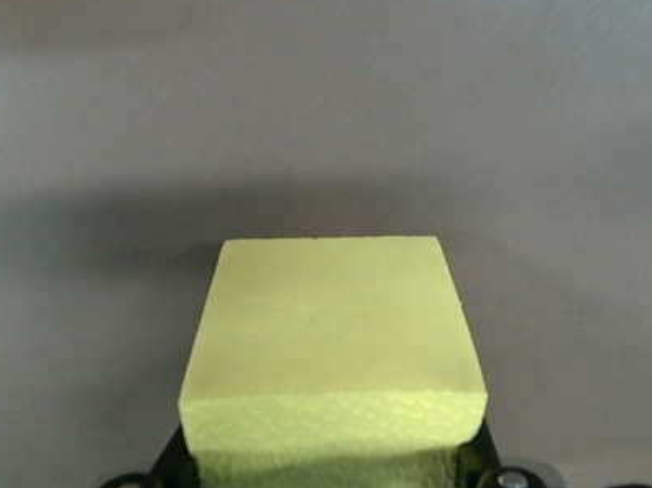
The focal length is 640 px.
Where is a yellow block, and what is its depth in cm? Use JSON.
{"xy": [334, 391], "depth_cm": 11.7}
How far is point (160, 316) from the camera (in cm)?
21.5
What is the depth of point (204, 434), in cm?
11.8
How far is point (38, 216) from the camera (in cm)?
21.2
